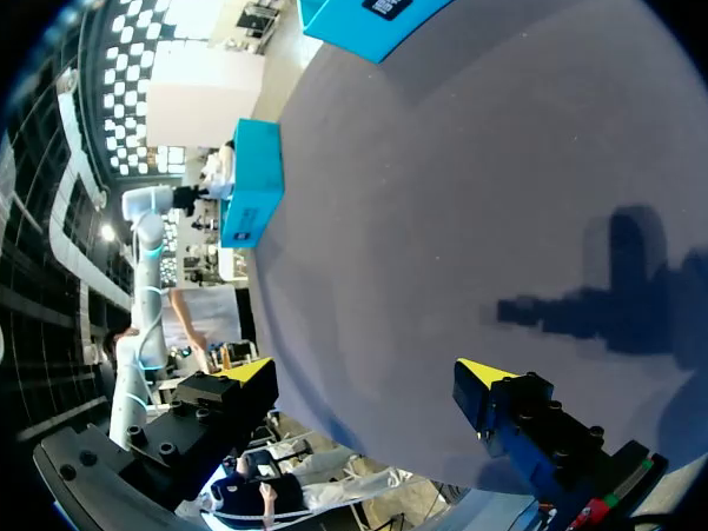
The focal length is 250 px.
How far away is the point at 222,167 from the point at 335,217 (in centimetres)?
52.0

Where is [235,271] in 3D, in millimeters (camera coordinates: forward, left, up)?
(2219, 1160, -51)

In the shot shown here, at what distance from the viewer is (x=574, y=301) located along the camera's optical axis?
14.1 centimetres

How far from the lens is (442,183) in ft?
0.815

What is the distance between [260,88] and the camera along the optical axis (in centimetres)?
433.9

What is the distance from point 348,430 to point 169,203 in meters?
0.876

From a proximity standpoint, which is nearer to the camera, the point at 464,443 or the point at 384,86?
the point at 464,443

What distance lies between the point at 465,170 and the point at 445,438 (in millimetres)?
322

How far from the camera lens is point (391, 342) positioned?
1.061 feet

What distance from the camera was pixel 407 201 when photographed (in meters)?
0.292

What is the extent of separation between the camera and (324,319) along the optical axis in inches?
18.56

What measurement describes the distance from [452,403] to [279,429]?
5.072 m

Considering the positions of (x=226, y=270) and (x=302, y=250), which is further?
(x=226, y=270)

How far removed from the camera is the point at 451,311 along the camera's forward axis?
247 mm

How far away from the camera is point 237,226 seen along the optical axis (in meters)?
0.716

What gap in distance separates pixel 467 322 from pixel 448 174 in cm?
15.8

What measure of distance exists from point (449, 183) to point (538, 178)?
0.099 metres

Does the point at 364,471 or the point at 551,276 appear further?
the point at 364,471

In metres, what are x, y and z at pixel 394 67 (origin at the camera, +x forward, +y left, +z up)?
(0.286, -0.056, 0.304)

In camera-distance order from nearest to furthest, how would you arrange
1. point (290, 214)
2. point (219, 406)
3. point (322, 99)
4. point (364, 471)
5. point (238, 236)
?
point (219, 406), point (322, 99), point (290, 214), point (238, 236), point (364, 471)

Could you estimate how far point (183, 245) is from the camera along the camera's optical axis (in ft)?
19.652

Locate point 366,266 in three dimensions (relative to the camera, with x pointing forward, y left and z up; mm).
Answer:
(360, -19, -2)

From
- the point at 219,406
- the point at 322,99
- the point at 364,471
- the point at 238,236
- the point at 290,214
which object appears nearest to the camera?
the point at 219,406
